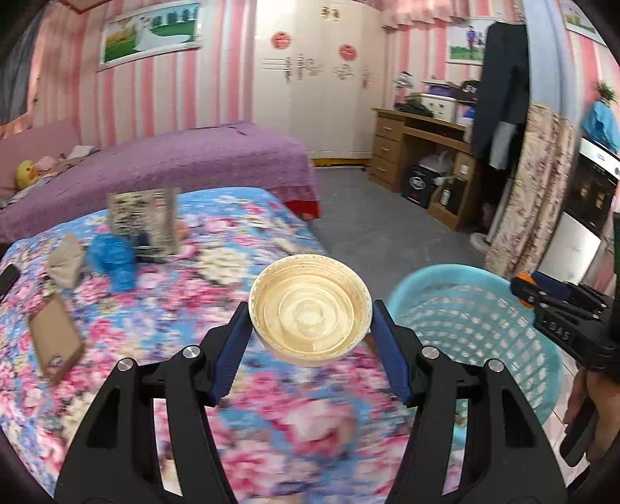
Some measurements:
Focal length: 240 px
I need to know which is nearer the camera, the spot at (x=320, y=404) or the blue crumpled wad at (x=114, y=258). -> the spot at (x=320, y=404)
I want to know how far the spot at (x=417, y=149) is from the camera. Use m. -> 1.851 meters
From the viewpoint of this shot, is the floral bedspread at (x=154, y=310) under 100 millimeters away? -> nope
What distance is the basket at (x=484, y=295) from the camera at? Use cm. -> 27.8 centimeters
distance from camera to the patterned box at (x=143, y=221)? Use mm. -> 259 millimeters
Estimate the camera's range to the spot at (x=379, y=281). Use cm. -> 103.7 centimeters
